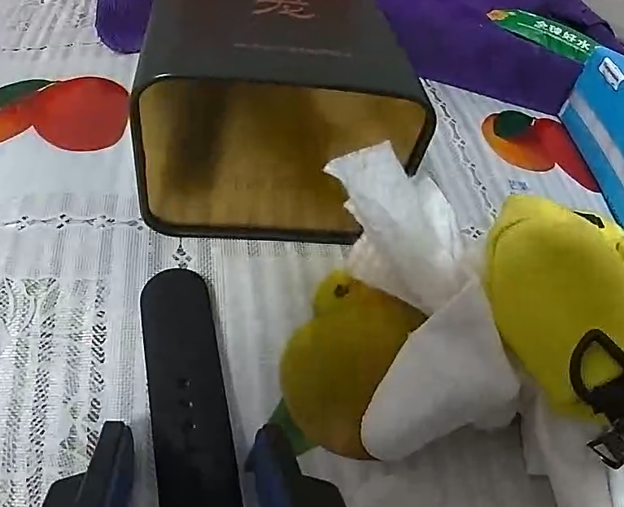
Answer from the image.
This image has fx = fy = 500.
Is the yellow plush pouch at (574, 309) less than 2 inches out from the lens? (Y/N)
N.
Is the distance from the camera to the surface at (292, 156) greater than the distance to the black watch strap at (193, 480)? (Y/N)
Y.
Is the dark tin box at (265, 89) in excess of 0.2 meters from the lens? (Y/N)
N.
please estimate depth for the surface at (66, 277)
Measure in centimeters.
13.9 centimeters.
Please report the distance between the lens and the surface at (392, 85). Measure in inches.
4.9 inches.
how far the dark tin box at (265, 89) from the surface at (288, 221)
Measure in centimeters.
5.2 centimeters.
